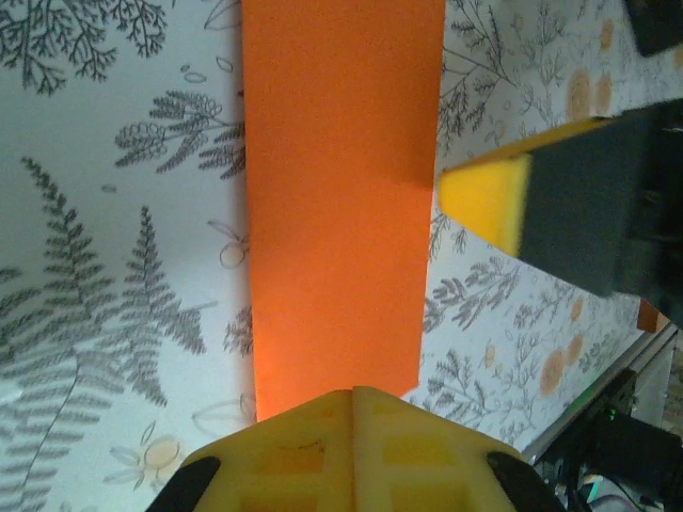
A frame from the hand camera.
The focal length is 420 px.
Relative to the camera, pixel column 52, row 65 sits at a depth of 97 millimeters.
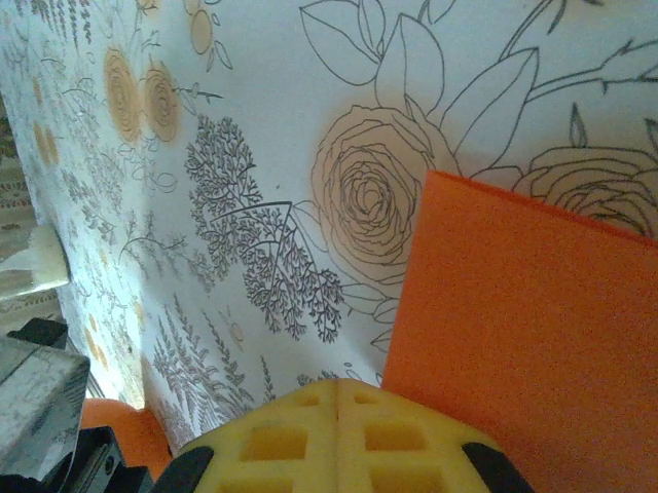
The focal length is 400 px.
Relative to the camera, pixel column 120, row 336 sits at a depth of 304 millimeters.
